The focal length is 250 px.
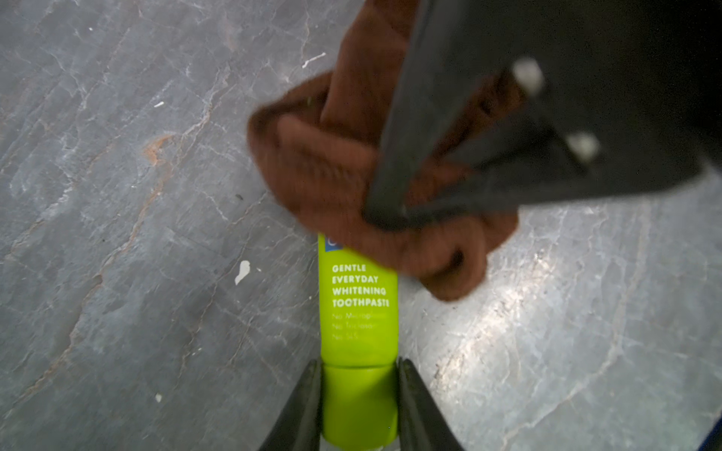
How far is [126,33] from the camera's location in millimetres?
155

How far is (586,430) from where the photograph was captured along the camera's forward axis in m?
0.11

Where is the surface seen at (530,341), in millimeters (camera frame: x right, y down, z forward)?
(78, 49, 115)

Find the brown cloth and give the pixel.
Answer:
[332, 167]

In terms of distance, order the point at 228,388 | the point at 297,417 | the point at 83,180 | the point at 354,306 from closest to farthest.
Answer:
the point at 297,417 < the point at 354,306 < the point at 228,388 < the point at 83,180

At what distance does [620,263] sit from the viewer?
0.391ft

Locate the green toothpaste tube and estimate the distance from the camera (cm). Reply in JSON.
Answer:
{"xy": [358, 308], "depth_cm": 8.9}

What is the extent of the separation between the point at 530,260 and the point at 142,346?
0.629 feet

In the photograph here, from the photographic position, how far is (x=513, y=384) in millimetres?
112

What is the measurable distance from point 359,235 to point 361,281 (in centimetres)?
1.6

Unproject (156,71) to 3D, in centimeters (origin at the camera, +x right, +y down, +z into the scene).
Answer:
(-12.0, -8.7, 15.0)

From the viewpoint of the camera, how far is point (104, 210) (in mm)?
136

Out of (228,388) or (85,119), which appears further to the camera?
(85,119)

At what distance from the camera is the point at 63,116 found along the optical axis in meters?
0.15

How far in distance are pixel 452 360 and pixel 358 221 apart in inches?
2.96

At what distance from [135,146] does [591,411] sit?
257 millimetres

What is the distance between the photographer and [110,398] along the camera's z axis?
0.12 metres

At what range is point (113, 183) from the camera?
0.14 meters

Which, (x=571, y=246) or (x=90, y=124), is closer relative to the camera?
(x=571, y=246)
